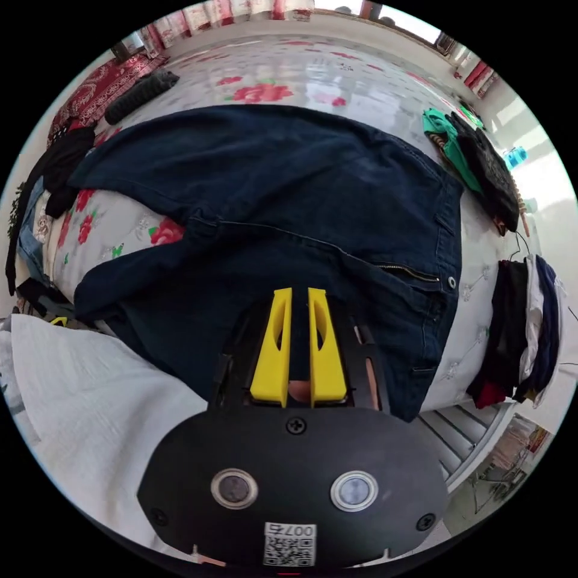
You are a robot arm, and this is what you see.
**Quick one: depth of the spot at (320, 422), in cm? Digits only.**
4.4

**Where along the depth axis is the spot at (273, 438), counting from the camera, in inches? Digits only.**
1.6

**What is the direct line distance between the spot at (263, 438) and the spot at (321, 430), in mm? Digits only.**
18

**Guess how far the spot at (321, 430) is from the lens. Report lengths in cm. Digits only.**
4.2

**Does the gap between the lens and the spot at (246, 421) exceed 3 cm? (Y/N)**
Y

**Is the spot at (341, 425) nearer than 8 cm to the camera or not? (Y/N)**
Y

